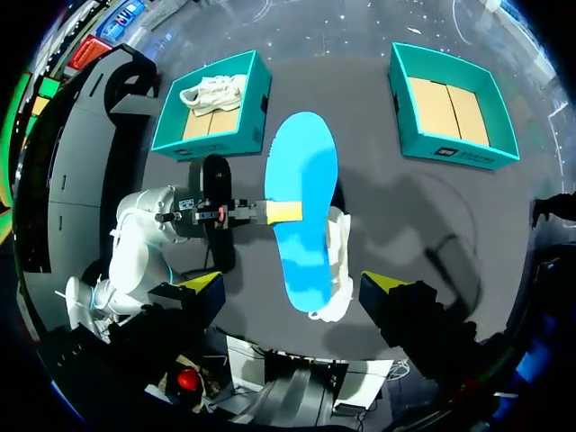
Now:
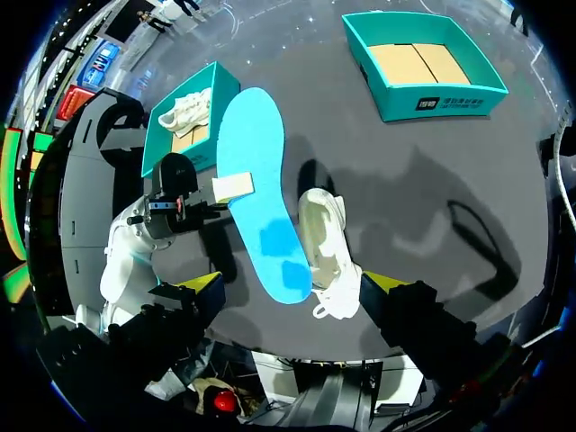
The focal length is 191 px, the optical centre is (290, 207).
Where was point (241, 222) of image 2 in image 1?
[283, 244]
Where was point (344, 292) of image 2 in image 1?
[338, 301]
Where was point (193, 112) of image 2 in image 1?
[219, 95]
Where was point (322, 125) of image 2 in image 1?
[346, 144]
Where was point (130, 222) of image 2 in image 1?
[160, 219]
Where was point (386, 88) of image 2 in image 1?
[417, 133]
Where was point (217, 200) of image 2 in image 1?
[268, 222]
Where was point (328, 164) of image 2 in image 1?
[345, 181]
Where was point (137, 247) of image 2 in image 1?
[152, 237]
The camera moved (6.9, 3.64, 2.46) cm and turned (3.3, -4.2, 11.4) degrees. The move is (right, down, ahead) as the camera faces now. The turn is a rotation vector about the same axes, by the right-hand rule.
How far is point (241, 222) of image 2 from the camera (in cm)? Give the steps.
In image 1: (283, 244)
Lens distortion: small
With the camera's turn undone = (283, 244) rotated by (-3.3, 4.2, -11.4) degrees = (306, 255)
Parallax in x = 306 - 241 = 65 px
Pixels from centre = 306 - 290 = 16 px
Depth = (focal length * move right - pixels from centre * move ahead) / parallax = (191 * 6.9 - 16 * 2.46) / 65 = (1317.9 - 39.36) / 65 = 1278.54 / 65 = 19.7 cm
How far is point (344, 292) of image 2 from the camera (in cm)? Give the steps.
In image 1: (338, 301)
Lens distortion: too large to triangulate
Estimated depth ~ 34.3 cm
